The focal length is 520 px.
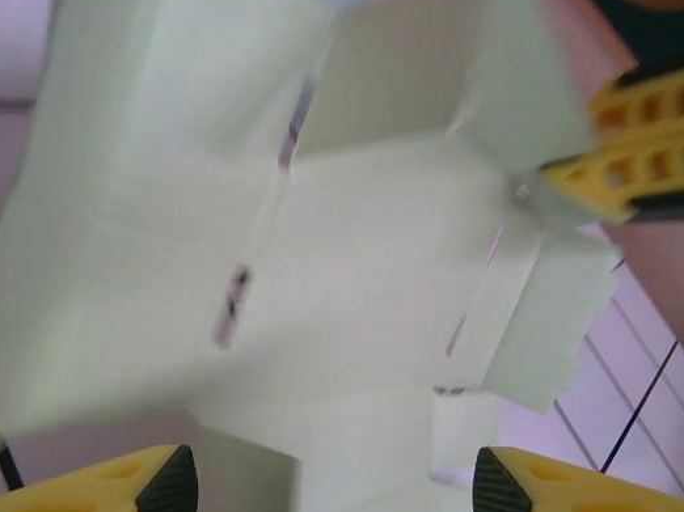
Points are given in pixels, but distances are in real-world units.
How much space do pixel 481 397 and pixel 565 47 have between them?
51.8 centimetres

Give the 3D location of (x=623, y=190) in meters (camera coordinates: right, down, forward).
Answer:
(0.100, -0.023, 0.188)

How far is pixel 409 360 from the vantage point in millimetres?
218

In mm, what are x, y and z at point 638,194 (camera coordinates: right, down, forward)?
(104, -21, 184)

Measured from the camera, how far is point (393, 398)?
21.9 centimetres

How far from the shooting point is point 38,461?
0.155 metres

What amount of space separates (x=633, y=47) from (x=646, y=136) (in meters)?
0.496

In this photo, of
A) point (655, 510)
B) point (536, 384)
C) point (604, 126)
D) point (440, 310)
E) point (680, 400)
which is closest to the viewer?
point (655, 510)

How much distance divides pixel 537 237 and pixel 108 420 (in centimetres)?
21.0

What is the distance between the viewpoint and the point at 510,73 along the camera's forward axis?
0.129 m

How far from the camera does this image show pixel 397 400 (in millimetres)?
221

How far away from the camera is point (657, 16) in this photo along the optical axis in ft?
1.877

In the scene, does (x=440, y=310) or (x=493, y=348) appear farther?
(x=493, y=348)

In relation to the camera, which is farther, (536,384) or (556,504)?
(536,384)

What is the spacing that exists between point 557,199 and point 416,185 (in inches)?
3.34

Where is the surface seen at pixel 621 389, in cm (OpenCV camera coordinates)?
(22.7, 10.8, 41.8)

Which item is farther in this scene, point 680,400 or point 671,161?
point 680,400

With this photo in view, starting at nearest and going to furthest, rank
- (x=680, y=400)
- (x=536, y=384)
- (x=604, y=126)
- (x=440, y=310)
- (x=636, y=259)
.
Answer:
(x=604, y=126) → (x=440, y=310) → (x=536, y=384) → (x=680, y=400) → (x=636, y=259)

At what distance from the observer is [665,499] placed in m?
0.069

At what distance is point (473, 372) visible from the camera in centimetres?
26.6

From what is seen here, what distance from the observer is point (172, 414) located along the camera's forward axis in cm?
18.8

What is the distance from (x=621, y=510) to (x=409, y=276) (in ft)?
0.430

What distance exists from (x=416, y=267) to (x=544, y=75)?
0.085 metres
